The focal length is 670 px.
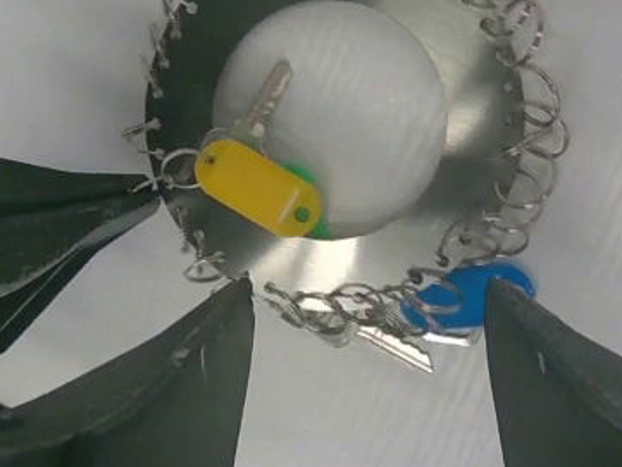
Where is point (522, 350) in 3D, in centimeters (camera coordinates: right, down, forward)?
(3.6, 2.0, 11.3)

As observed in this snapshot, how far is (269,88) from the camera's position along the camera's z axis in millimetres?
271

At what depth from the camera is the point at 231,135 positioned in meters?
0.274

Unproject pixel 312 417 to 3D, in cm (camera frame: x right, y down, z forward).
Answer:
(0.1, 7.7, 28.7)

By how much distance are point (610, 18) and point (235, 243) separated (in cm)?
16.9

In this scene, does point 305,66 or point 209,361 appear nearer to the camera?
point 209,361

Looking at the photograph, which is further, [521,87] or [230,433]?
[521,87]

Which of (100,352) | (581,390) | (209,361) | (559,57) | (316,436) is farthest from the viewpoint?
(100,352)

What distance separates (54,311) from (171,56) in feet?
0.420

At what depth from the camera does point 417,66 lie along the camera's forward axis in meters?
0.254

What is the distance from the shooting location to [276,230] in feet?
0.818

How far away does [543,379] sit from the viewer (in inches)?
3.90

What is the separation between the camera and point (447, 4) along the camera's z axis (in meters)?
0.247

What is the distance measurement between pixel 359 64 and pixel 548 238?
0.324 ft

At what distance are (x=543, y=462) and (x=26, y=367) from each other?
0.282 metres

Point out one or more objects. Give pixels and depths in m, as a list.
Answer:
- blue key (467, 295): 0.257 m

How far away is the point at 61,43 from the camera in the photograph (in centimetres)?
29.7

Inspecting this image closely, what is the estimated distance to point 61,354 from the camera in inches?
12.54
